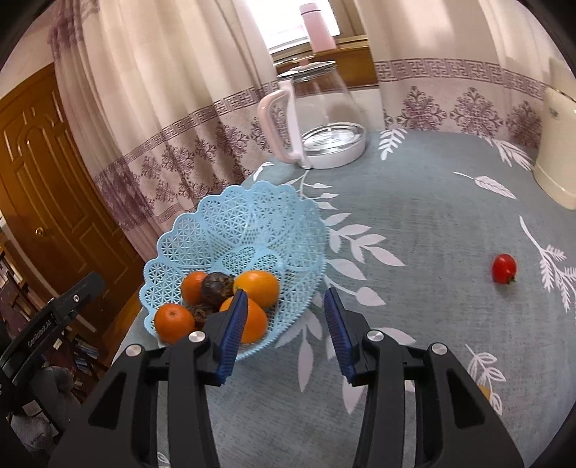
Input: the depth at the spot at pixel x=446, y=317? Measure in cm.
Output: 14.5
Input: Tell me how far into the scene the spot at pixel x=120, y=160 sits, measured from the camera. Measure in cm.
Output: 100.8
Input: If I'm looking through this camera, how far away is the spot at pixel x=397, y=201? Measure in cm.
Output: 26.3
